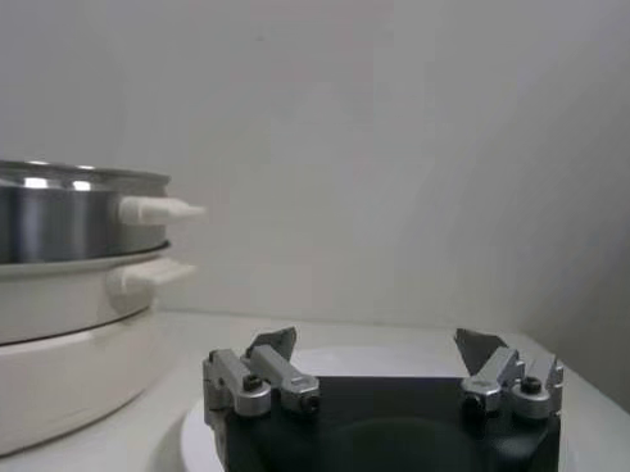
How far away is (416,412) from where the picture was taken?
13.8cm

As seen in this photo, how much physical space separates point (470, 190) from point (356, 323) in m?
0.300

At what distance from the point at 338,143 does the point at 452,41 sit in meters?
0.251

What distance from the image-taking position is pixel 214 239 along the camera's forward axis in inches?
28.61

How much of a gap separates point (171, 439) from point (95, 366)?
0.089 meters

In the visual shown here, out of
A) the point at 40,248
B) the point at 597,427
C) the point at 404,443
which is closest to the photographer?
the point at 404,443

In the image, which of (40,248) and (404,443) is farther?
(40,248)

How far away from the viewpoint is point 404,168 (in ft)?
2.280

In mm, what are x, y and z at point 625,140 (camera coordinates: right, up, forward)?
(535, 165, 669)

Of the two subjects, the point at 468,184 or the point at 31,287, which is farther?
the point at 468,184

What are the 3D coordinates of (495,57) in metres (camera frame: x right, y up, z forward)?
(0.300, 0.297, 0.668)

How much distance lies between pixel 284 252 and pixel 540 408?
60.0 centimetres

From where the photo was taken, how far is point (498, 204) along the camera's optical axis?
2.269 feet

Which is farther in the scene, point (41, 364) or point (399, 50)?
point (399, 50)

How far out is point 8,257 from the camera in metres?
0.314

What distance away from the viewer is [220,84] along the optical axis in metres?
0.704

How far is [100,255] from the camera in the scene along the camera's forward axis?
0.361 meters

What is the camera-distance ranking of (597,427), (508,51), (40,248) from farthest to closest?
1. (508,51)
2. (597,427)
3. (40,248)

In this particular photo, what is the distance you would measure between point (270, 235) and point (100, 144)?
31.4 centimetres

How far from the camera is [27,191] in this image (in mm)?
317

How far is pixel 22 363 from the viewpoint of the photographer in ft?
1.083

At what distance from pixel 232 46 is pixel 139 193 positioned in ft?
1.342

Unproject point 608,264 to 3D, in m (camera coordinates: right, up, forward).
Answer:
(0.523, -0.051, 0.694)
